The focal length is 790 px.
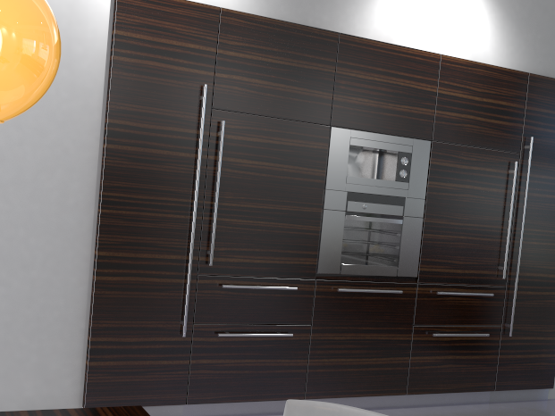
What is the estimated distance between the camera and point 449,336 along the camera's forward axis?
18.2ft

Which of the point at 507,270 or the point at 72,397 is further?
the point at 507,270

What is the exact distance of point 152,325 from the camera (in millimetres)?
4733

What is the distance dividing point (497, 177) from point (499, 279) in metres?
0.77

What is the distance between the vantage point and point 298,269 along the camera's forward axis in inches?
201

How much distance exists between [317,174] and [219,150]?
69cm

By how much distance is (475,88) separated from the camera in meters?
5.58

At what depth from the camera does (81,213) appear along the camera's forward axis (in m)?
4.60

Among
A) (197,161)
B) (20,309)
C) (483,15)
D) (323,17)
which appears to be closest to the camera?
(20,309)

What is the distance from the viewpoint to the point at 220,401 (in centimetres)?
493

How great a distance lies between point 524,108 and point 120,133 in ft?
9.73

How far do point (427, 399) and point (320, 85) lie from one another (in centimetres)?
238

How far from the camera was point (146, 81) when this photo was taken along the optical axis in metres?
4.64

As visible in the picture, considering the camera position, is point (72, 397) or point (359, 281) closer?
point (72, 397)

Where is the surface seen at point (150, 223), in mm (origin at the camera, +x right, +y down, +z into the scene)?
(-734, 93, 4696)

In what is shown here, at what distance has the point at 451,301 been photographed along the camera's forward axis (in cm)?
560

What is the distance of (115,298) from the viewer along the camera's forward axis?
4638 millimetres

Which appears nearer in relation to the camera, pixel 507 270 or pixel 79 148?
pixel 79 148

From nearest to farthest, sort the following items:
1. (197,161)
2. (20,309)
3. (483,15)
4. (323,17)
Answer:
(20,309), (197,161), (323,17), (483,15)

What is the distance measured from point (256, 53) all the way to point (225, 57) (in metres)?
0.21

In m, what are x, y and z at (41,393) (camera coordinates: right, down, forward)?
(-1.32, 1.05, 4.56)

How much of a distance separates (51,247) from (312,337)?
5.66ft

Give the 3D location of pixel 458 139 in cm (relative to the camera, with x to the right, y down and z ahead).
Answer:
(128, -49, 554)
